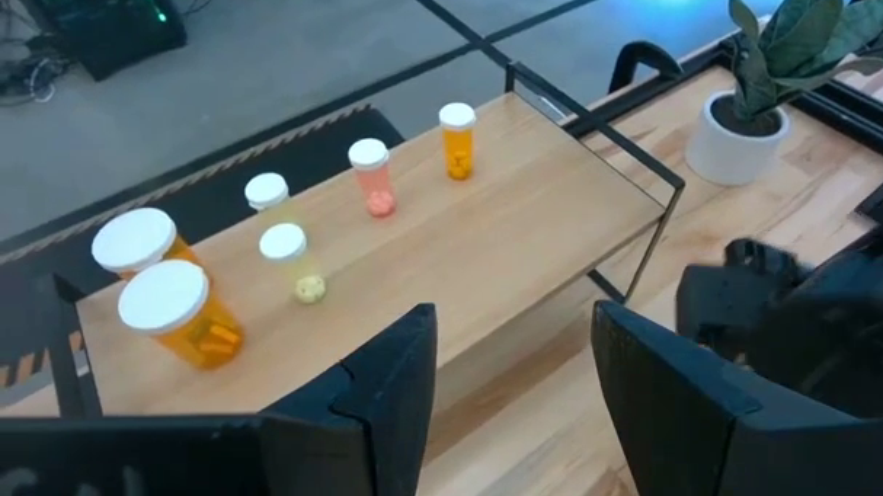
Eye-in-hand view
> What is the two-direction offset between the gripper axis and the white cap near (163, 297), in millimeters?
left 181 millimeters, then down 62 millimeters
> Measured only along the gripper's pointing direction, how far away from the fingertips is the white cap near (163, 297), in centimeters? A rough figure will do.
14 centimeters
